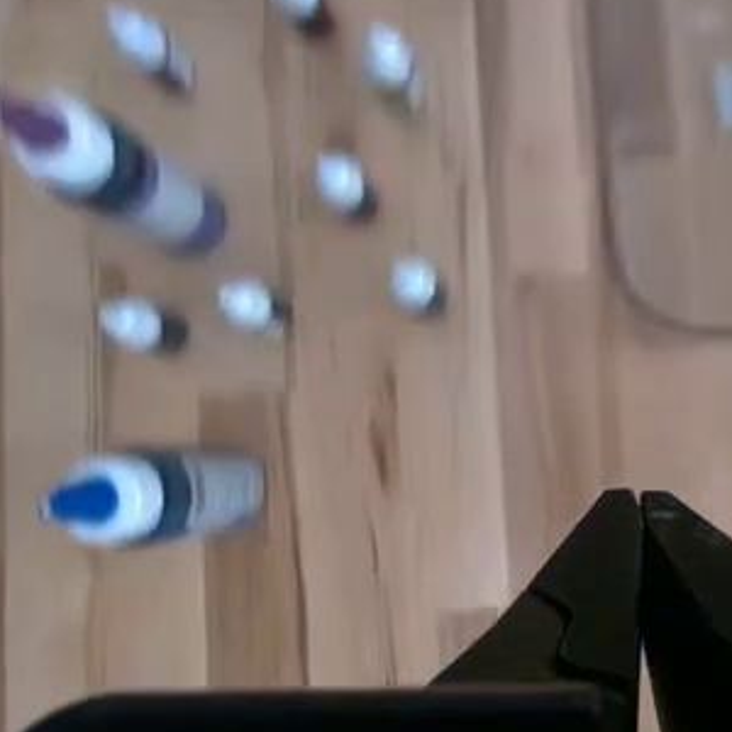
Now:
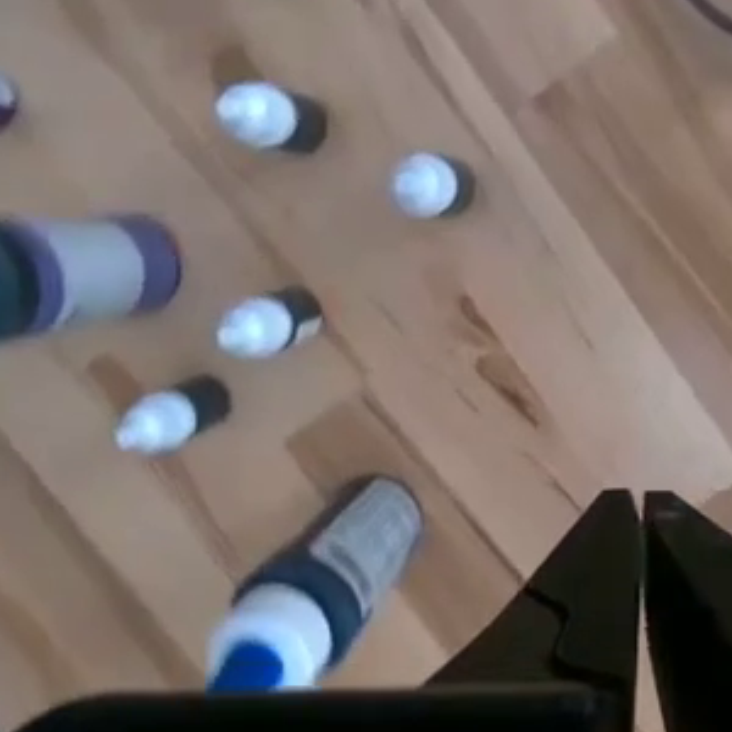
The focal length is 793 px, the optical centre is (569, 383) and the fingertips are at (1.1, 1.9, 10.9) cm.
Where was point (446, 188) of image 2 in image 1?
[425, 295]
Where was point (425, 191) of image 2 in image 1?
[412, 288]
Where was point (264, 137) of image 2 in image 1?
[333, 198]
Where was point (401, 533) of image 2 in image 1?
[242, 503]
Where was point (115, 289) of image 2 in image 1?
[179, 223]
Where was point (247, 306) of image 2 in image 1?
[250, 285]
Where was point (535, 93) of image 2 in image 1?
[516, 273]
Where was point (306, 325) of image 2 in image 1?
[276, 325]
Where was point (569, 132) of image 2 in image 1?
[522, 309]
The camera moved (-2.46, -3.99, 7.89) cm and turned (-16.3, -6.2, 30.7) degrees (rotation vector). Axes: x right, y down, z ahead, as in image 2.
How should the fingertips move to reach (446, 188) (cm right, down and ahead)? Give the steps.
Same point in image 1: (425, 295)
Lens distortion: small
Without the rotation = (425, 295) rotated by (16.3, 6.2, -30.7) degrees = (416, 137)
Parallax in y = 137 - 188 = -51 px
Pixels from centre = 137 - 383 = -246 px
Depth = (focal length * move down - pixels from centre * move ahead) / parallax = (793 * (-3.99) - (-246) * 7.89) / (-51) = (-3164.07 - (-1940.94)) / (-51) = -1223.13 / (-51) = 24.0 cm
Right of the camera = (x - centre x) * depth / focal length = (446 - 569) * 24.0 / 793 = -3.7 cm
Down from the camera = (y - centre y) * depth / focal length = (188 - 383) * 24.0 / 793 = -5.9 cm
From the fingertips = (right, down, depth) - fingertips = (-3.7, -5.9, 24.0) - (1.1, 1.9, 10.9) = (-4.8, -7.8, 13.1) cm
Is that point where the fingertips would close? no
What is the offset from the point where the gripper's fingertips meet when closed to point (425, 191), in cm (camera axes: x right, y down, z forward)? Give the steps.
Same point in image 1: (412, 288)
Lens distortion: small
Without the rotation = (412, 288) rotated by (16.3, 6.2, -30.7) degrees = (401, 138)
Parallax in y = 138 - 191 = -53 px
Pixels from centre = 138 - 383 = -245 px
Depth = (focal length * move down - pixels from centre * move ahead) / parallax = (793 * (-3.99) - (-245) * 7.89) / (-53) = (-3164.07 - (-1933.05)) / (-53) = -1231.02 / (-53) = 23.2 cm
Right of the camera = (x - centre x) * depth / focal length = (425 - 569) * 23.2 / 793 = -4.2 cm
Down from the camera = (y - centre y) * depth / focal length = (191 - 383) * 23.2 / 793 = -5.6 cm
From the fingertips = (right, down, depth) - fingertips = (-4.2, -5.6, 23.2) - (1.1, 1.9, 10.9) = (-5.3, -7.5, 12.3) cm
Is that point where the fingertips would close? no
